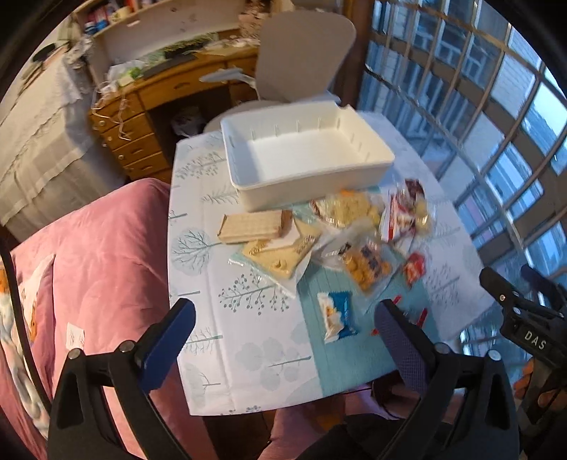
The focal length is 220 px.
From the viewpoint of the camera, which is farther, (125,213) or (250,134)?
(125,213)

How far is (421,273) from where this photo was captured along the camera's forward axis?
0.329 metres

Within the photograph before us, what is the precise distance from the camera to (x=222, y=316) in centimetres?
33.7

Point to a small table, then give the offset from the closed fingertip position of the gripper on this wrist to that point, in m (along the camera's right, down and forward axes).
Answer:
[205, 283], offset (-0.135, 0.041, 0.233)

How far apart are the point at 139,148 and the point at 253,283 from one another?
1.275m

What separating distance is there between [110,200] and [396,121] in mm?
1178

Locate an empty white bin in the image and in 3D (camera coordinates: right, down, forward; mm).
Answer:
(304, 155), at (52, -200, 494)

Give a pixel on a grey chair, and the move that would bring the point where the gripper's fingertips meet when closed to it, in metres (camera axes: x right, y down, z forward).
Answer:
(301, 53), offset (0.077, -0.793, 0.515)

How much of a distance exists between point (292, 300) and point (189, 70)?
114.7 centimetres

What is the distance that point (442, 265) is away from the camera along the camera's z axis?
36.7 centimetres

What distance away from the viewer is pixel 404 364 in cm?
7.4

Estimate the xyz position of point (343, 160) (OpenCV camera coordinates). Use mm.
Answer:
(144, -191, 487)

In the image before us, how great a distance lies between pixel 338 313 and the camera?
0.310m

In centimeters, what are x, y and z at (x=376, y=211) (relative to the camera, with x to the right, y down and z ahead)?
(16.3, -5.1, 35.8)

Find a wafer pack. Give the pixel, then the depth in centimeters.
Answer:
[253,226], 37.6 centimeters

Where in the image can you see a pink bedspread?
[88, 265]

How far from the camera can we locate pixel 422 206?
385 millimetres

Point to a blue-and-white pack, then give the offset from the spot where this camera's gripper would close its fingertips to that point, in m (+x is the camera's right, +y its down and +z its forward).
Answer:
(337, 316), offset (0.081, 0.080, 0.176)

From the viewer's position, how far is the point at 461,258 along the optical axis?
370 millimetres

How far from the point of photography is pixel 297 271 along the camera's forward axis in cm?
34.2

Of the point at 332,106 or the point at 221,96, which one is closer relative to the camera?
the point at 332,106

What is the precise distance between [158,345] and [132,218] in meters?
0.671
